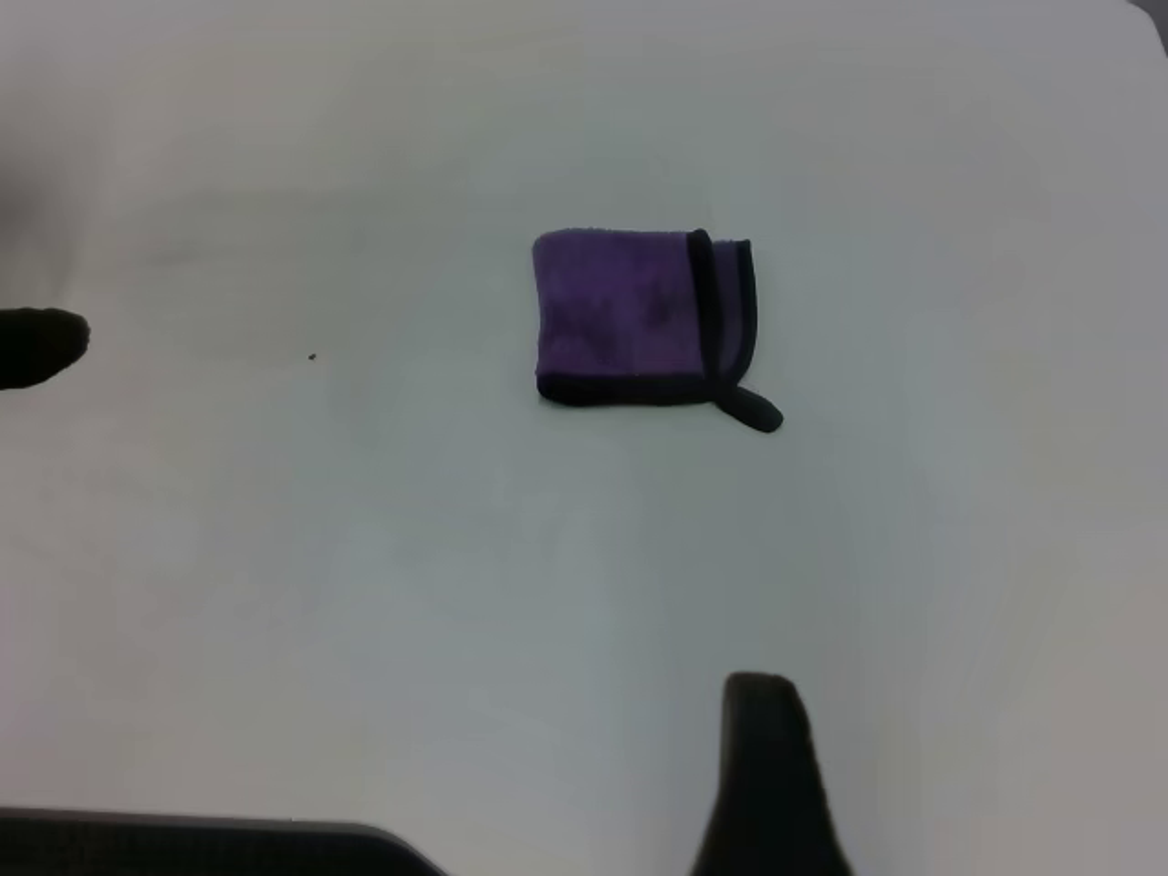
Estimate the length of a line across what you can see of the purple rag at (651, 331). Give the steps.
Real size ≈ 11.5 cm
Edge pixels: (541, 331), (756, 331)
Apparent size = 756 - 541 = 215 px
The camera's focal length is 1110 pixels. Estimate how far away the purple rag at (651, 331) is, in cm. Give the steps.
Distance = focal length · real size / apparent size = 1110 · 11.5 / 215 = 59.4 cm
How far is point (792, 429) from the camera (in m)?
0.566
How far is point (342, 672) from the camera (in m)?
0.498
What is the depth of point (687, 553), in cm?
52.8
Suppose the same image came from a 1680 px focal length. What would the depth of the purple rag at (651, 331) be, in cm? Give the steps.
Distance = focal length · real size / apparent size = 1680 · 11.5 / 215 = 89.9 cm
